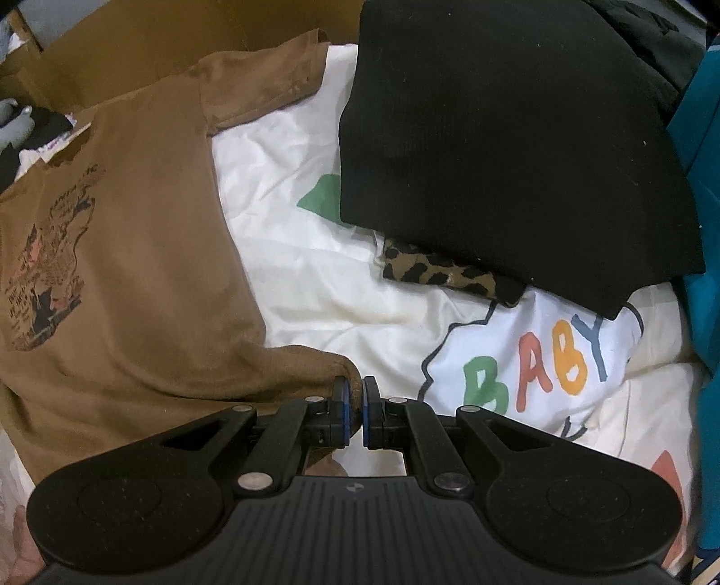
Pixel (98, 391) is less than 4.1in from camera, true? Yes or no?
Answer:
No.
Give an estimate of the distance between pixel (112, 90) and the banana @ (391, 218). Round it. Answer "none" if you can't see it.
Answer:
none
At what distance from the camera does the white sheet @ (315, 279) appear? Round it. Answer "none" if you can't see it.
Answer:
9in.
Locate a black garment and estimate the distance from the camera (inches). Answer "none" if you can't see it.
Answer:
(517, 148), 6in
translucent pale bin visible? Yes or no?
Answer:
No.
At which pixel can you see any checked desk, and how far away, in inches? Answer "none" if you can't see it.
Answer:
none
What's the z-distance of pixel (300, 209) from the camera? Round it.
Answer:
10in.
